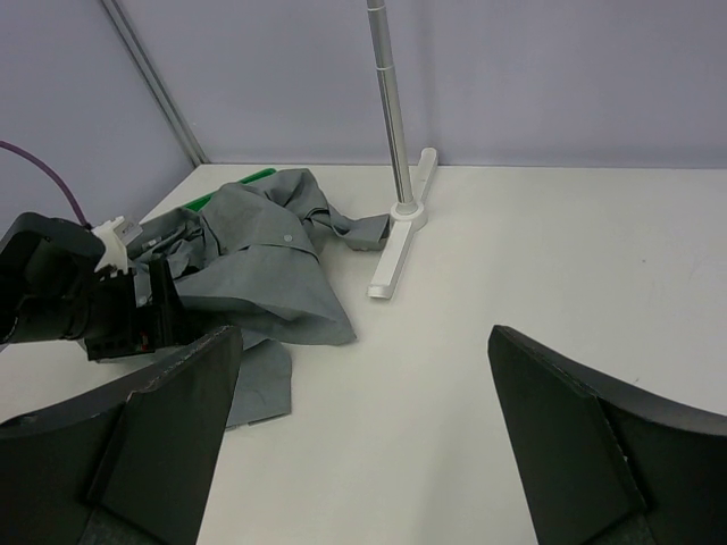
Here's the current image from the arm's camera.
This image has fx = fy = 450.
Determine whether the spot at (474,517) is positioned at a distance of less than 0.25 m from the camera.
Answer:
no
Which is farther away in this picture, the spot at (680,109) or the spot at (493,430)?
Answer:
spot at (680,109)
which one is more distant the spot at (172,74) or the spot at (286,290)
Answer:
spot at (172,74)
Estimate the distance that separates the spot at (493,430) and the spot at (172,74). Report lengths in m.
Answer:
0.945
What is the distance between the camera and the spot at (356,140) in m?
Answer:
0.897
